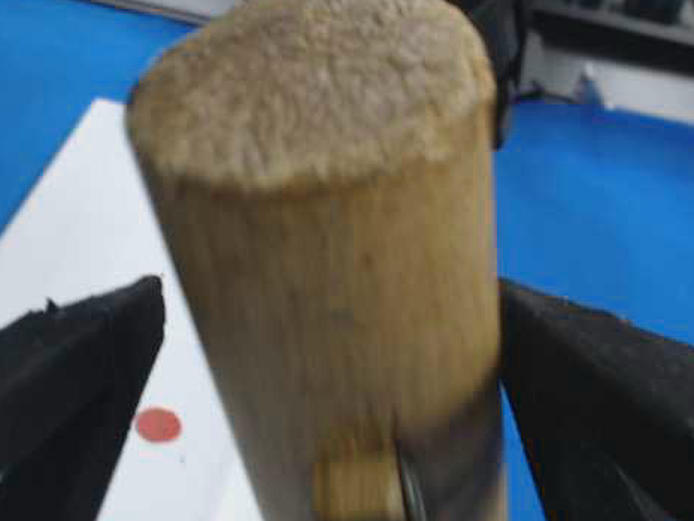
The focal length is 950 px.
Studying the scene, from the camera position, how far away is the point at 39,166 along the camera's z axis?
0.552m

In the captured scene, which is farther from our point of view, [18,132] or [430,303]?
[18,132]

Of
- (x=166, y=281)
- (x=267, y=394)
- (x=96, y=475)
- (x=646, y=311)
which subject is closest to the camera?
(x=267, y=394)

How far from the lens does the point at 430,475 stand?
125mm

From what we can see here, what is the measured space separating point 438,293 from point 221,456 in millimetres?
301

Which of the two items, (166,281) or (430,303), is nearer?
(430,303)

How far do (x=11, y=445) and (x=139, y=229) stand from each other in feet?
1.381

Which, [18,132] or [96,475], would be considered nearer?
[96,475]

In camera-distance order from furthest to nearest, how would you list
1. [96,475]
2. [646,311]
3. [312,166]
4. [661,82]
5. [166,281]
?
[661,82]
[646,311]
[166,281]
[96,475]
[312,166]

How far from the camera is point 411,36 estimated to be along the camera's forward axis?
0.347 ft

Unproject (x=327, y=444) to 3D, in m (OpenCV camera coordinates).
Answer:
(-0.002, 0.023, 0.118)

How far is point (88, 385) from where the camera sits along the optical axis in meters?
0.131

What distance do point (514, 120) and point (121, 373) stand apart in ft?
1.893

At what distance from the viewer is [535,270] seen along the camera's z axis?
0.566m

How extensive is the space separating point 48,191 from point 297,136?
46.4cm

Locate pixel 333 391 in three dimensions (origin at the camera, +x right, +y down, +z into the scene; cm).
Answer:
(-0.1, 1.5, 11.2)

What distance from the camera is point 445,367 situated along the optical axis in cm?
11.6

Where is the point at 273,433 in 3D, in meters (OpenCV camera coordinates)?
(-0.009, 0.022, 0.122)

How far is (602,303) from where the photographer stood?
556 mm

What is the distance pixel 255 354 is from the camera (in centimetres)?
11.2

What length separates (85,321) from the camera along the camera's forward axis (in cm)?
13.5

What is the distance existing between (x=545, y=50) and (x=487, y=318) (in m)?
0.699

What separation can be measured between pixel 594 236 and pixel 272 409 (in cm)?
51.5
